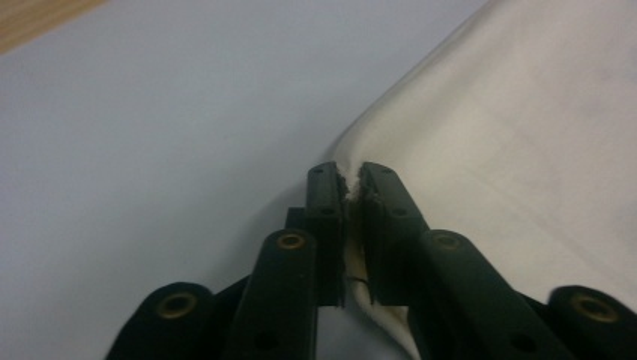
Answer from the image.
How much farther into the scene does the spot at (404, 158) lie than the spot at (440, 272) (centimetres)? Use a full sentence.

With the spot at (440, 272) set to zero depth, the spot at (404, 158) sits at 4.7 centimetres.

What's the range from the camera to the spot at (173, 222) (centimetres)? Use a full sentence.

The image puts the spot at (173, 222) at a depth of 11.7 centimetres.

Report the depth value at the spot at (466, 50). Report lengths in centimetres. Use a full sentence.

The spot at (466, 50) sits 14.6 centimetres from the camera.

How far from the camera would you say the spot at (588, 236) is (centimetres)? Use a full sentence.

The spot at (588, 236) appears at a camera distance of 10.9 centimetres.

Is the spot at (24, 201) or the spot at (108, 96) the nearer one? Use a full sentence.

Between the spot at (24, 201) and the spot at (108, 96), the one that comes first in depth is the spot at (24, 201).

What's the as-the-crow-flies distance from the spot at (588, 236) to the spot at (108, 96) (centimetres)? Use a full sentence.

The distance separating the spot at (588, 236) and the spot at (108, 96) is roughly 19.5 centimetres.

